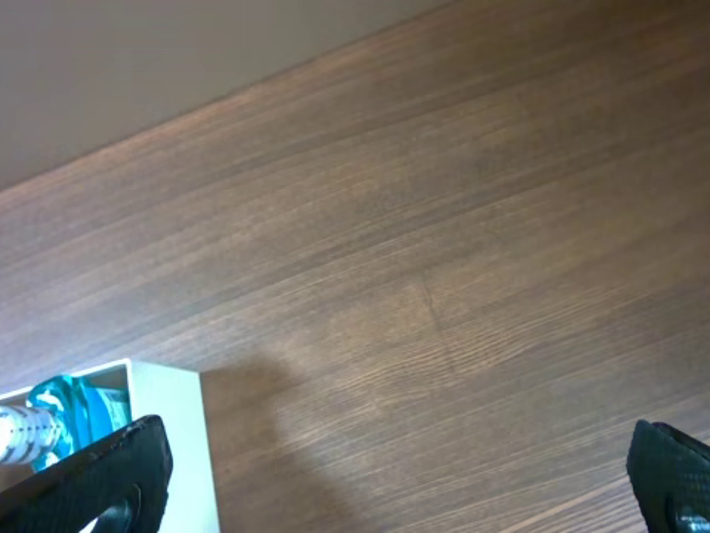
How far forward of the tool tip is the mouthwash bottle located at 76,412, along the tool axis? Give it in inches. 6.7
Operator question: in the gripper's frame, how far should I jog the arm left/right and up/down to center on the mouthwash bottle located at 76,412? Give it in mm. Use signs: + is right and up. [-220, -145]
